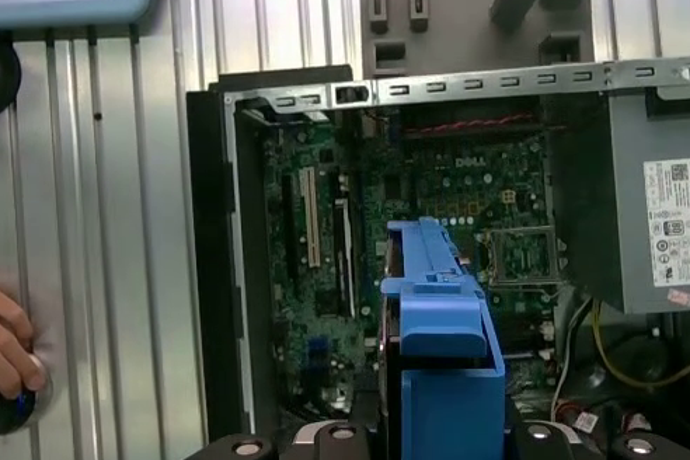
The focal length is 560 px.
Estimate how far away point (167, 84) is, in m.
0.514
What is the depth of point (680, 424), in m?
0.434
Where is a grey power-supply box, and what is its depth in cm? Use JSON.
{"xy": [665, 209], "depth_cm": 34.3}
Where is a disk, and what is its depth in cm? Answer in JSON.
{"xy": [436, 401], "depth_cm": 11.3}
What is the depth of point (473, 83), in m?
0.332
